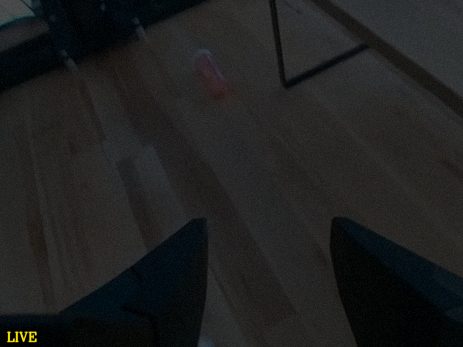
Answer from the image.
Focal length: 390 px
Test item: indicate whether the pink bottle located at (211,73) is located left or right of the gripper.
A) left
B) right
A) left
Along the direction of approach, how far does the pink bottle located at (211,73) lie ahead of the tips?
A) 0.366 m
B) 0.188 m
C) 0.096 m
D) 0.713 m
A) 0.366 m
